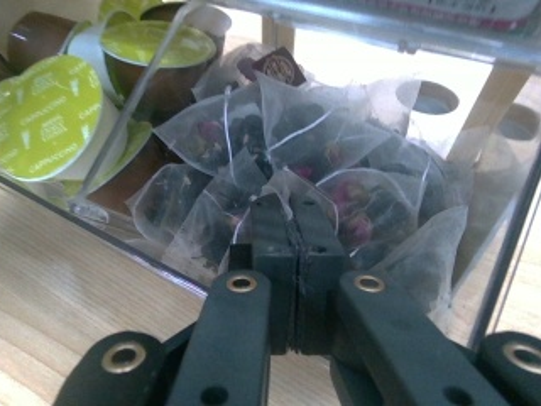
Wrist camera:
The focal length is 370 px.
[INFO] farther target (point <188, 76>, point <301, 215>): point <188, 76>
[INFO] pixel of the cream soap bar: not in frame
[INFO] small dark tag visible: true
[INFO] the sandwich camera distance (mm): not in the image
